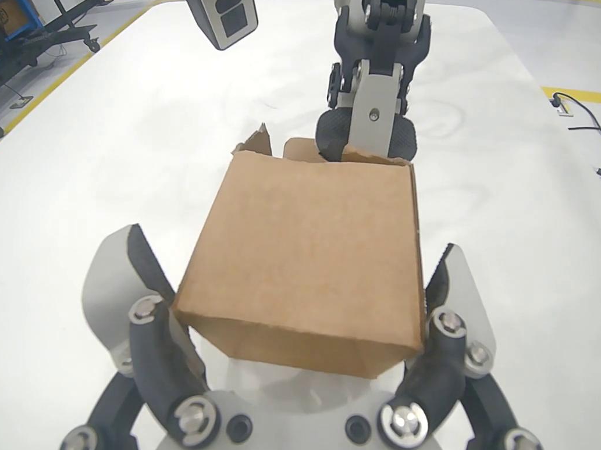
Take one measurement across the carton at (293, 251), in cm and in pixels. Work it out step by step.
Physical size: about 7.9 cm
Edge pixels: (199, 237), (421, 272)
Apparent size = sqrt((421 - 199)^2 + (272 - 237)^2) = 225 px
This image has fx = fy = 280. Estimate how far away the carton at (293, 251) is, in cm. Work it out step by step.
Distance from the camera = focal length * physical size / apparent size = 280 * 7.9 / 225 = 9.8 cm
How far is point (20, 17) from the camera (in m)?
1.965
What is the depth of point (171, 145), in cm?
26.3
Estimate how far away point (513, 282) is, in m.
0.173
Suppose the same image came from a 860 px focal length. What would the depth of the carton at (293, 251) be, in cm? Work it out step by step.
Distance from the camera = focal length * physical size / apparent size = 860 * 7.9 / 225 = 30.2 cm
